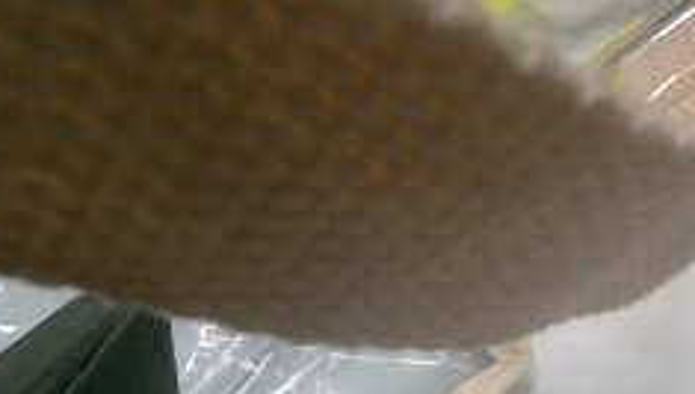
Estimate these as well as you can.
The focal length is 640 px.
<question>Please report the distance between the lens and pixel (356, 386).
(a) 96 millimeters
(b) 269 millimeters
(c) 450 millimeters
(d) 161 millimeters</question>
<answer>(d) 161 millimeters</answer>
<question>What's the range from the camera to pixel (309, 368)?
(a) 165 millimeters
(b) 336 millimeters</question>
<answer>(a) 165 millimeters</answer>
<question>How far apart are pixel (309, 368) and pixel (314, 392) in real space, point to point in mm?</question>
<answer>7 millimeters</answer>
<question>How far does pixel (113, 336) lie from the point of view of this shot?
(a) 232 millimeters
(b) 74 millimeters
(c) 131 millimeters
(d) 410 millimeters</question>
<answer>(b) 74 millimeters</answer>
